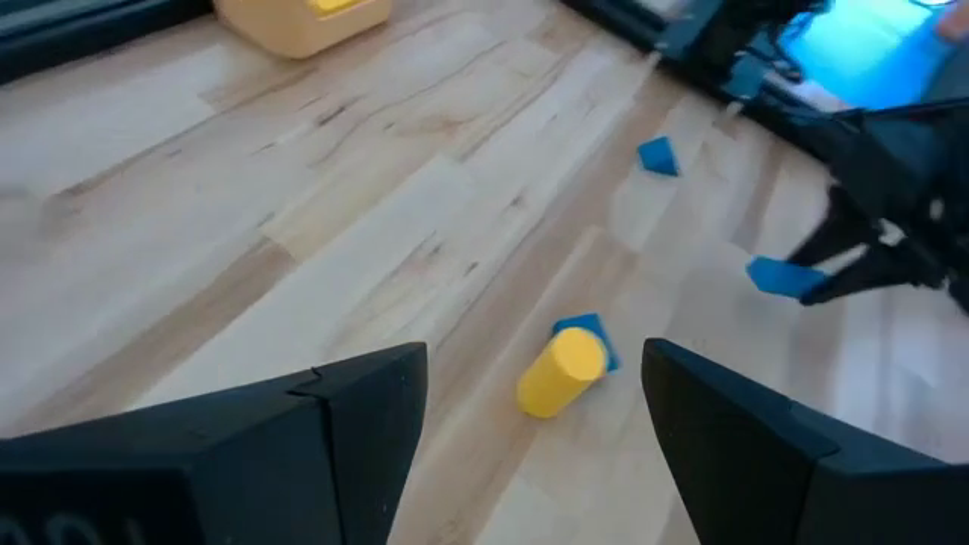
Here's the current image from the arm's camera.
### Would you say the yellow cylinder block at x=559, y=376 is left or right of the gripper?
right

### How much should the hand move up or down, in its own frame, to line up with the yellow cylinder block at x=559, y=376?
down 78 millimetres

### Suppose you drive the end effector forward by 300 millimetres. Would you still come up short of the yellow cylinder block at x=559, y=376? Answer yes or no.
no

